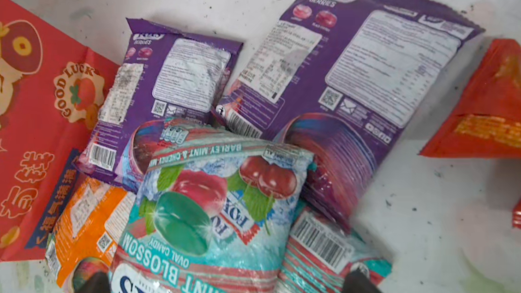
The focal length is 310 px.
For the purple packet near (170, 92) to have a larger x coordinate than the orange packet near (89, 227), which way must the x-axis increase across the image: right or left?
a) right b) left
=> a)
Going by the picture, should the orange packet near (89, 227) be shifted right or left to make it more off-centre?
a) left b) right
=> a)
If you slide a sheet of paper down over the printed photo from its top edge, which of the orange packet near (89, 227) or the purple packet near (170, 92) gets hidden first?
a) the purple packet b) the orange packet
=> a)
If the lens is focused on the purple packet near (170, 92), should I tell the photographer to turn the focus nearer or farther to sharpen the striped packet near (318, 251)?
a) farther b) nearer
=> b)
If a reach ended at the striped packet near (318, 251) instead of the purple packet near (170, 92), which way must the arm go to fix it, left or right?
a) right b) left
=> b)
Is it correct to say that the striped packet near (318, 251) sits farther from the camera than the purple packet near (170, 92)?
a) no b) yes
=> a)
